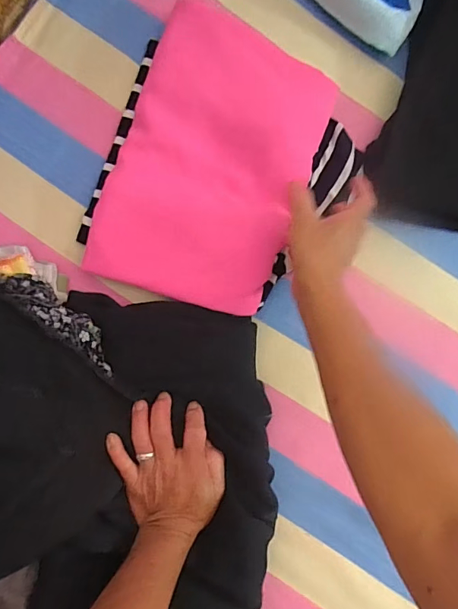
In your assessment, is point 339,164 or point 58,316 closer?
point 58,316

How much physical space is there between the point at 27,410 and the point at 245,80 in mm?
381

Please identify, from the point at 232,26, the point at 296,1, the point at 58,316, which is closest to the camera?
the point at 58,316

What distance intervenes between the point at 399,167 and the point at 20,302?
424mm

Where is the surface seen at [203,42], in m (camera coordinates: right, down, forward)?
(-0.025, -0.265, 0.426)

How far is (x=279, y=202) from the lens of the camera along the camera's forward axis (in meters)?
0.436

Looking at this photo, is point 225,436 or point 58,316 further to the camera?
point 225,436

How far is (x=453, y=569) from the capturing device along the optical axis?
23.4cm

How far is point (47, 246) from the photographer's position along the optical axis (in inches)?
17.69

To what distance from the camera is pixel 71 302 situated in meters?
0.411

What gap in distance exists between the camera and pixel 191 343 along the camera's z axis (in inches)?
17.63

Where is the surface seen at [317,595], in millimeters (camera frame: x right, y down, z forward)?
(93, 306, 445)

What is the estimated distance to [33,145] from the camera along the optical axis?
17.73 inches

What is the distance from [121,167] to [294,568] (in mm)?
462

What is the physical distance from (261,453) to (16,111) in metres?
0.444

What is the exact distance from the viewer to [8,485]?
1.141ft

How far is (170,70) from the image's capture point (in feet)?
1.420

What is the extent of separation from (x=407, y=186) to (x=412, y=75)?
124 mm

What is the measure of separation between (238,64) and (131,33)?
0.129 meters

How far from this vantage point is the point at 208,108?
17.19 inches

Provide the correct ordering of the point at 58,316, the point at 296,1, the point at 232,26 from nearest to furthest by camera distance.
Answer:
the point at 58,316
the point at 232,26
the point at 296,1

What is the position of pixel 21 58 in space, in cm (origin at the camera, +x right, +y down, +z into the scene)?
(-22.4, -26.6, 45.6)
